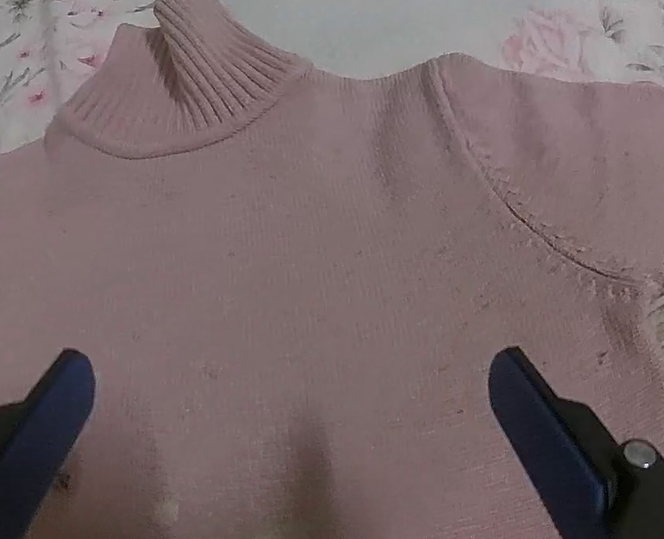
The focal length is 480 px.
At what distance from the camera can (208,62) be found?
11.26 inches

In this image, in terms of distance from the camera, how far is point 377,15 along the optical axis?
0.321 m

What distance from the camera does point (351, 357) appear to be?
21.2 cm

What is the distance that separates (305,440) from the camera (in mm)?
195

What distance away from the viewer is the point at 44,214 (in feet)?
0.837

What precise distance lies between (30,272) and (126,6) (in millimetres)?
280

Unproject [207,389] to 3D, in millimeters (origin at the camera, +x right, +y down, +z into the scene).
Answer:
(-55, 55, 208)

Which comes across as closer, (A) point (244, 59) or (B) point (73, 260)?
(B) point (73, 260)

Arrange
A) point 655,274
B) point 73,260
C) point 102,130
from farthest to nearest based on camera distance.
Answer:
point 102,130 → point 73,260 → point 655,274

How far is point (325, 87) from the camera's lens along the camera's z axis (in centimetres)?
28.4

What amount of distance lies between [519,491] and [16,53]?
0.501 metres

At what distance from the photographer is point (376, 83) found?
0.287m

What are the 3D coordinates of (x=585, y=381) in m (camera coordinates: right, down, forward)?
(0.113, 0.052, 0.189)

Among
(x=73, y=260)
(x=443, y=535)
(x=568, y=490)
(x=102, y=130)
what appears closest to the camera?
(x=568, y=490)

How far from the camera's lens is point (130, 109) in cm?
29.0

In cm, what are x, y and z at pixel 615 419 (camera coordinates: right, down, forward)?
(12.5, 6.8, 17.7)

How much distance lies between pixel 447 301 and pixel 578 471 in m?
0.148

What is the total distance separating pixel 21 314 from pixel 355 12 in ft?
1.011

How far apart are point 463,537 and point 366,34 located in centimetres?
31.0

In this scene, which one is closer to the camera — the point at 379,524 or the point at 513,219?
the point at 379,524

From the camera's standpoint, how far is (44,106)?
0.309 meters

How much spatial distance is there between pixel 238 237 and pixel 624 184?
21.7 cm

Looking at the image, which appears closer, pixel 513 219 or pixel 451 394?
pixel 451 394
